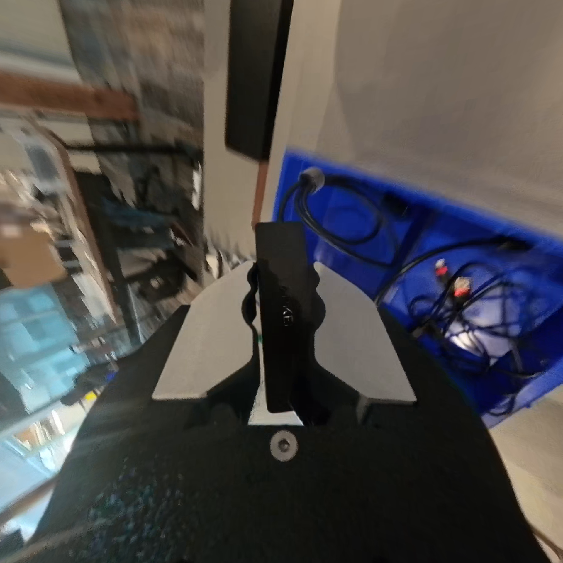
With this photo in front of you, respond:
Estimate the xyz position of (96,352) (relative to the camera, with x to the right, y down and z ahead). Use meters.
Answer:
(-3.401, 1.299, 4.332)

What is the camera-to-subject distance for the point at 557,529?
0.909 feet

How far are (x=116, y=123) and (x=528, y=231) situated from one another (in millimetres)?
3084

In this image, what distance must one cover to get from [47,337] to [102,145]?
3.769 m

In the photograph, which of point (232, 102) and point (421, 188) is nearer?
point (421, 188)

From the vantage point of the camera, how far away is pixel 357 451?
0.160 feet

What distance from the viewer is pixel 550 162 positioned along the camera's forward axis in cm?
19.0

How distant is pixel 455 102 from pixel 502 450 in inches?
15.50

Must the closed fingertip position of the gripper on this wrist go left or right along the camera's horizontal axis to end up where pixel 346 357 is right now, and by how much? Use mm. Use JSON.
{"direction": "right", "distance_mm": 20}

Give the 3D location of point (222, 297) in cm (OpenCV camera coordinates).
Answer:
(-2.5, 0.7, 9.9)

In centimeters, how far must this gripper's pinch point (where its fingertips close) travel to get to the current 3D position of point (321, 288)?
4.5

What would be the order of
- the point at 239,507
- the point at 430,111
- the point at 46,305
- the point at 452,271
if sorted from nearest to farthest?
the point at 239,507
the point at 430,111
the point at 452,271
the point at 46,305

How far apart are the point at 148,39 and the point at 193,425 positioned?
2319mm

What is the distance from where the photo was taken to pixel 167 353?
74 millimetres

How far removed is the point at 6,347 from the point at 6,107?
3500 mm

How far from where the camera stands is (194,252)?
210.6 centimetres

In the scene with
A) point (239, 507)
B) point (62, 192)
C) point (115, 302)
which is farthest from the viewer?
point (115, 302)

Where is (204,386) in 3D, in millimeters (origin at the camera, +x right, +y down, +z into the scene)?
(-21, 29, 65)

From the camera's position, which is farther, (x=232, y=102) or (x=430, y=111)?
(x=232, y=102)

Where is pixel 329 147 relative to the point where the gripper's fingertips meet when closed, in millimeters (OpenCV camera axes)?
(61, -163, 160)

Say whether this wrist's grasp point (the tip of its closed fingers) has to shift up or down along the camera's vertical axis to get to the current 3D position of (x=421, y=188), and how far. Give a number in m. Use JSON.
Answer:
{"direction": "up", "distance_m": 0.091}

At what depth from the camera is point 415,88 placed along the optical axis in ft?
0.752

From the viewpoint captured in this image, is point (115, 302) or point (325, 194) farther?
point (115, 302)

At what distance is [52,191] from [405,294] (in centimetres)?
172.9

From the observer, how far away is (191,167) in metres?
1.695

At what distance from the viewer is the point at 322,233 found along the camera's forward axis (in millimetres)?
189

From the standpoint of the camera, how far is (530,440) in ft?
0.872
